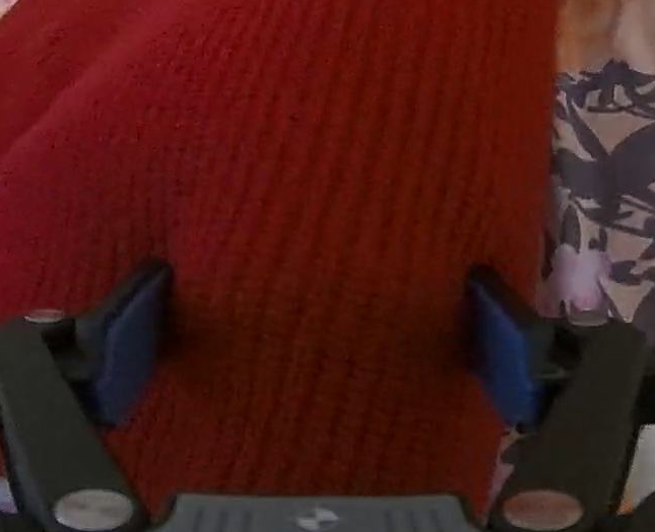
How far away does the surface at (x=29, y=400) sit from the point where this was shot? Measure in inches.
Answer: 3.0in
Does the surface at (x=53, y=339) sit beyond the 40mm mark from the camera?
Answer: yes
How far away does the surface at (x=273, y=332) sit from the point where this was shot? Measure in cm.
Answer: 12.2cm
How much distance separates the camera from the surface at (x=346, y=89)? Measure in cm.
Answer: 13.2cm
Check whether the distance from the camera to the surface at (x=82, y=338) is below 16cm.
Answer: yes
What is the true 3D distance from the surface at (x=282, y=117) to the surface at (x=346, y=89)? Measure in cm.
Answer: 1.2cm
